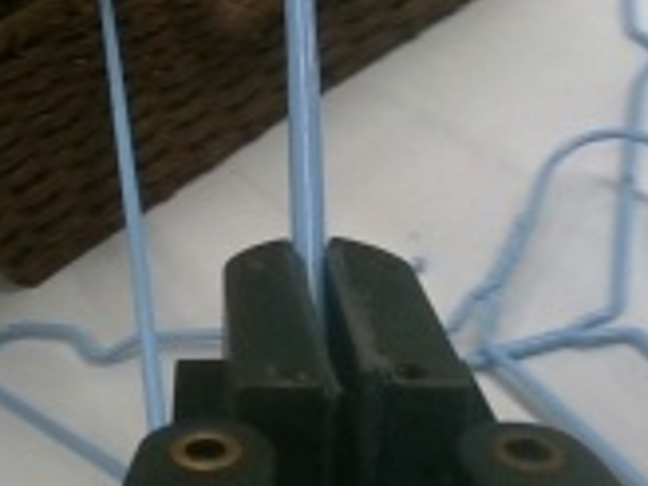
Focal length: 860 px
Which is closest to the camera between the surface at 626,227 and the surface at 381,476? The surface at 381,476.
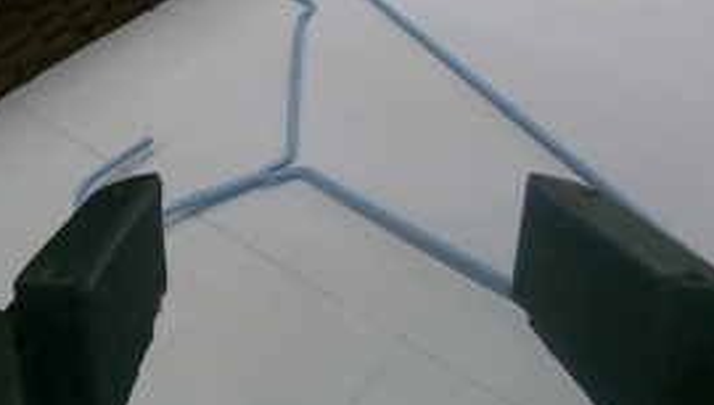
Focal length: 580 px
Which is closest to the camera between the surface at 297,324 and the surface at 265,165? The surface at 297,324.
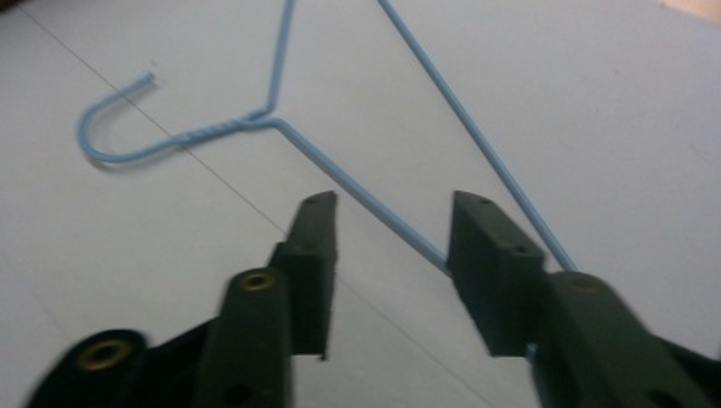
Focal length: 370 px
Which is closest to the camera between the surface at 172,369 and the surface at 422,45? The surface at 172,369.
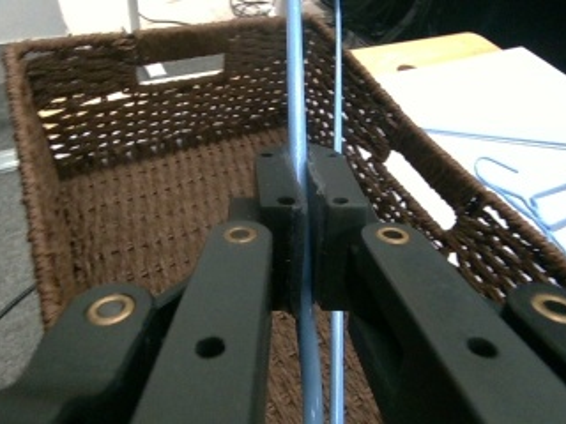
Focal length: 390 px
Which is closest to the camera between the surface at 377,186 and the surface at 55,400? The surface at 55,400.
